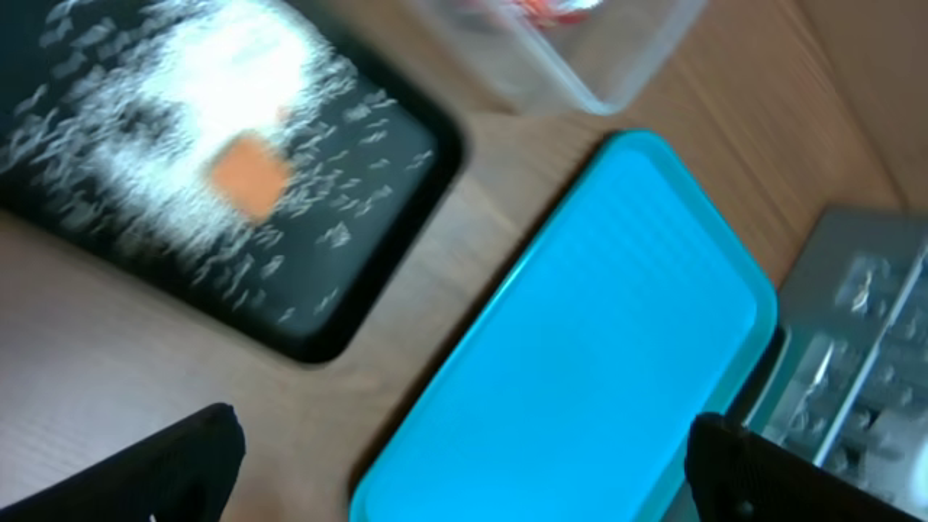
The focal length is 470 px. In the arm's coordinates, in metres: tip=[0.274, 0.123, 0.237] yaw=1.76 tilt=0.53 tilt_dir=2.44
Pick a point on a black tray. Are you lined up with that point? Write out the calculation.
Black tray: at (300, 309)
Where the gripper would land: (313, 268)
Error right in the image ≈ -0.009 m
Error up in the image ≈ -0.028 m
Image right, in the arm's axes = (cos(yaw), sin(yaw)) = (cos(1.76), sin(1.76)) = (-0.188, 0.982)
Image up, in the arm's axes = (-sin(yaw), cos(yaw)) = (-0.982, -0.188)
Move = error right × image right + error up × image up = -0.009 × (-0.188, 0.982) + (-0.028) × (-0.982, -0.188) = (0.029, -0.004) m
New position = tip + move = (0.274, 0.123) + (0.029, -0.004) = (0.303, 0.119) m
Distance to move = √(0.029² + (-0.004)²) = 0.029 m
Lined up (within 0.02 m)? 0.029 ≥ 0.02, so no
